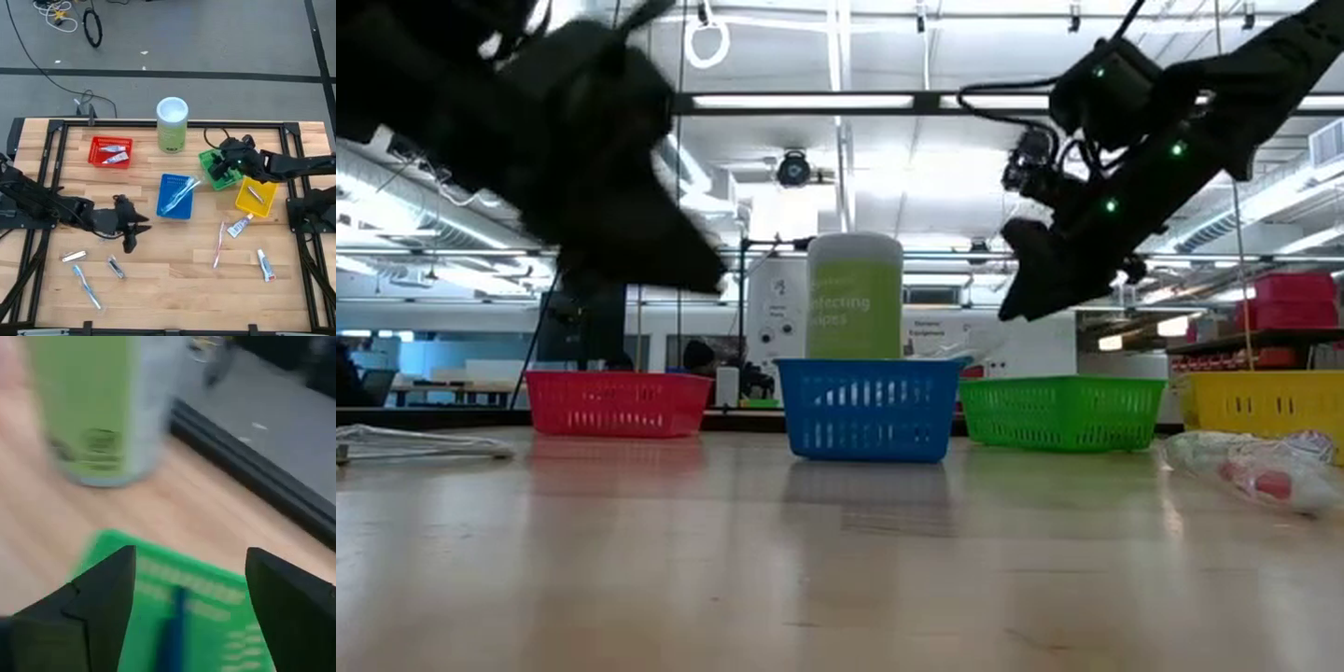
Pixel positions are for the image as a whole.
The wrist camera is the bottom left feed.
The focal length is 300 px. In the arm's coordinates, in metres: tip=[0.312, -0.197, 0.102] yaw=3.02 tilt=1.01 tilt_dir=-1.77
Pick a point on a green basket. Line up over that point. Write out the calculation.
Green basket: pixel (154, 586)
Spot straight below the gripper: (161, 636)
Offset right in the image ≈ -0.006 m
Offset up in the image ≈ 0.027 m
Image right, in the arm's axes = (cos(yaw), sin(yaw)) = (cos(3.02), sin(3.02)) = (-0.993, 0.121)
Image up, in the arm's axes = (-sin(yaw), cos(yaw)) = (-0.121, -0.993)
Move = offset right × image right + offset up × image up = -0.006 × (-0.993, 0.121) + 0.027 × (-0.121, -0.993) = (0.003, -0.028) m
New position = tip + move = (0.312, -0.197) + (0.003, -0.028) = (0.315, -0.225) m
Length of the move = √(0.003² + (-0.028)²) = 0.028 m
Already lined up (within 0.02 m)? 0.028 ≥ 0.02, so no
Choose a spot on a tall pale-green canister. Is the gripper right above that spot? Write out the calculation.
Tall pale-green canister: pixel (96, 400)
Spot straight below the gripper: (161, 636)
Offset right in the image ≈ -0.055 m
Offset up in the image ≈ 0.121 m
Image right, in the arm's axes = (cos(yaw), sin(yaw)) = (cos(3.02), sin(3.02)) = (-0.993, 0.121)
Image up, in the arm's axes = (-sin(yaw), cos(yaw)) = (-0.121, -0.993)
Move = offset right × image right + offset up × image up = -0.055 × (-0.993, 0.121) + 0.121 × (-0.121, -0.993) = (0.040, -0.127) m
New position = tip + move = (0.312, -0.197) + (0.040, -0.127) = (0.352, -0.324) m
Length of the move = √(0.040² + (-0.127)²) = 0.133 m
Lined up (within 0.02 m)? 0.133 ≥ 0.02, so no
